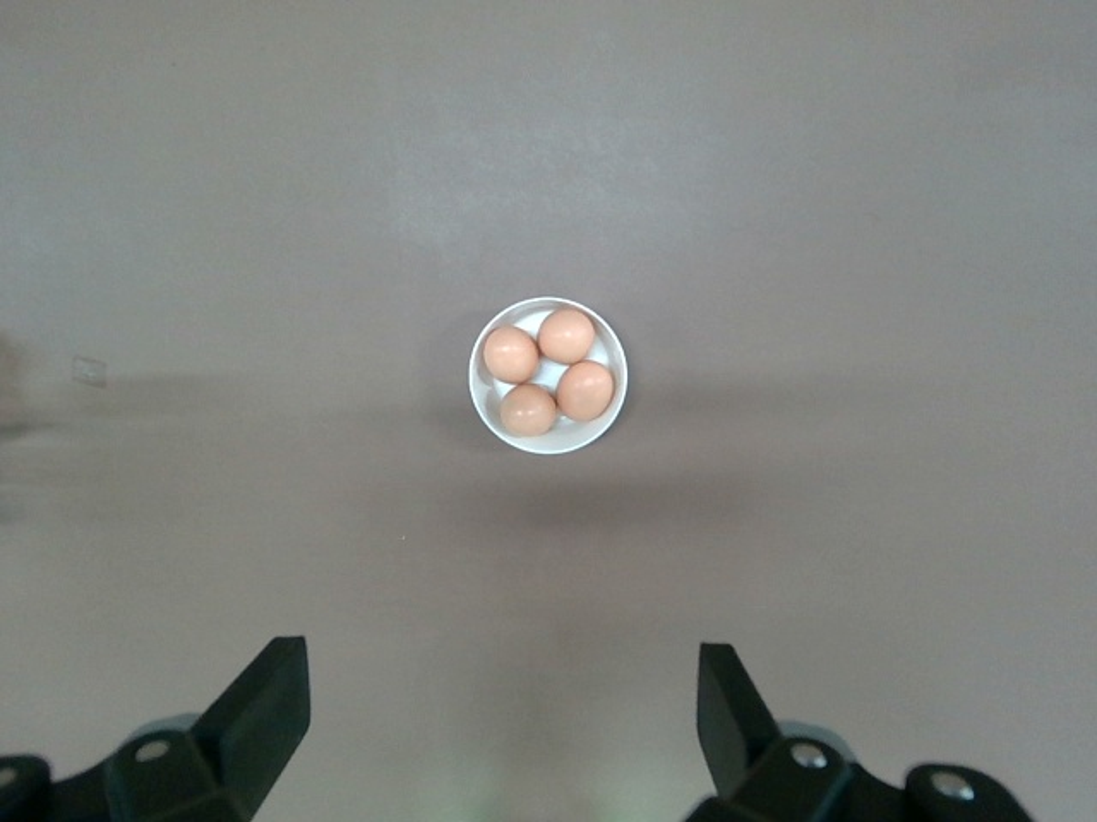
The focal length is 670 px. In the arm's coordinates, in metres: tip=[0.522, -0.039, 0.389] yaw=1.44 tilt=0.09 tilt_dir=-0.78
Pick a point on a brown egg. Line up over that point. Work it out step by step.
Brown egg: at (585, 393)
Where the gripper would land: (559, 405)
Error right in the image ≈ 0.020 m
Error up in the image ≈ 0.012 m
Image right, in the arm's axes = (cos(yaw), sin(yaw)) = (cos(1.44), sin(1.44)) = (0.130, 0.991)
Image up, in the arm's axes = (-sin(yaw), cos(yaw)) = (-0.991, 0.130)
Move = error right × image right + error up × image up = 0.020 × (0.130, 0.991) + 0.012 × (-0.991, 0.130) = (-0.009, 0.021) m
New position = tip + move = (0.522, -0.039) + (-0.009, 0.021) = (0.513, -0.018) m
Distance to move = √((-0.009)² + 0.021²) = 0.023 m
Lined up already (within 0.02 m)? 0.023 ≥ 0.02, so no
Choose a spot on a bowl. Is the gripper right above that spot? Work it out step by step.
Bowl: at (569, 435)
Where the gripper would land: (559, 405)
Error right in the image ≈ 0.008 m
Error up in the image ≈ -0.024 m
Image right, in the arm's axes = (cos(yaw), sin(yaw)) = (cos(1.44), sin(1.44)) = (0.130, 0.991)
Image up, in the arm's axes = (-sin(yaw), cos(yaw)) = (-0.991, 0.130)
Move = error right × image right + error up × image up = 0.008 × (0.130, 0.991) + (-0.024) × (-0.991, 0.130) = (0.025, 0.005) m
New position = tip + move = (0.522, -0.039) + (0.025, 0.005) = (0.547, -0.034) m
Distance to move = √(0.025² + 0.005²) = 0.025 m
Lined up (within 0.02 m)? 0.025 ≥ 0.02, so no
